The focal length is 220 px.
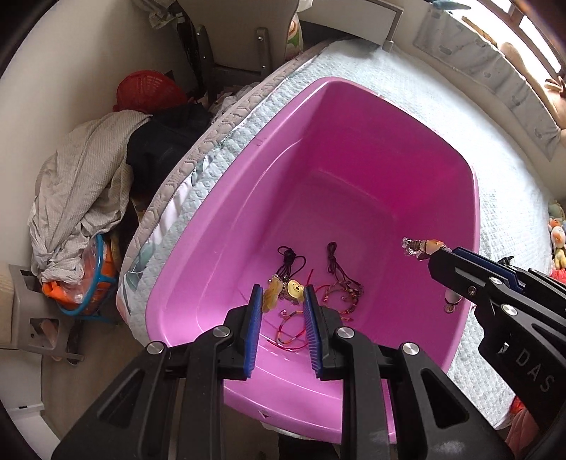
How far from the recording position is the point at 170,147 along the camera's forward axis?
52.3 cm

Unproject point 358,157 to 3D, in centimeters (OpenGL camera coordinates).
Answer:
(12.1, 12.7, -31.9)

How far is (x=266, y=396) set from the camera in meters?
0.131

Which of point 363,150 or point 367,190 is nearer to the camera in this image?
point 363,150

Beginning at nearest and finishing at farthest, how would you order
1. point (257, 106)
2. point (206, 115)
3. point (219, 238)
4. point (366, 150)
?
point (219, 238), point (366, 150), point (257, 106), point (206, 115)

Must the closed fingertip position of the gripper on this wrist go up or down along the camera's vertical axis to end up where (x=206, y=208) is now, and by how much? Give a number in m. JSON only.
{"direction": "up", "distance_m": 0.056}

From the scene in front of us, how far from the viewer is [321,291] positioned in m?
0.322

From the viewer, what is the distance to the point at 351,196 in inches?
14.73

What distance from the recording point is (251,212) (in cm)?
23.1

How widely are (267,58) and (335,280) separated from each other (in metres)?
0.724

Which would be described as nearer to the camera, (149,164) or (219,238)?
(219,238)

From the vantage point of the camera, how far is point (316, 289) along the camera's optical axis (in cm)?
31.8

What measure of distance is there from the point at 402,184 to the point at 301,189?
174 millimetres

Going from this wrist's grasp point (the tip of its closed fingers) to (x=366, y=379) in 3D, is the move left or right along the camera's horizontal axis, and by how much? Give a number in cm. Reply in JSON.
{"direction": "right", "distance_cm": 2.6}

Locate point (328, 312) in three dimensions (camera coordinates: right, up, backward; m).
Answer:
(0.021, -0.035, -0.094)

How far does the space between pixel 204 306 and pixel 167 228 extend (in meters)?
0.188

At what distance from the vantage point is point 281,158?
229mm

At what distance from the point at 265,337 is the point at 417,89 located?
2.991 feet

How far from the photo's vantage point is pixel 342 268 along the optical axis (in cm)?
33.5

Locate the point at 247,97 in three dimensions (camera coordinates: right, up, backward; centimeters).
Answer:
(-9.1, 35.2, -46.5)

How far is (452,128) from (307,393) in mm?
832

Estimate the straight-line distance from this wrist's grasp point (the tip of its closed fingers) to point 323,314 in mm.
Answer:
43

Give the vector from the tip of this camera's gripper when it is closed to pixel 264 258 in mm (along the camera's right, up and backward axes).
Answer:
(-28, 2, -198)

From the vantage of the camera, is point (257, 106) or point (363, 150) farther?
point (257, 106)

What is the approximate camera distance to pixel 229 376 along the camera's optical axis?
0.209 ft

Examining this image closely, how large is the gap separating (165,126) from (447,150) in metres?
0.707

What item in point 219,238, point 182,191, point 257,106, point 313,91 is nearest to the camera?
point 219,238
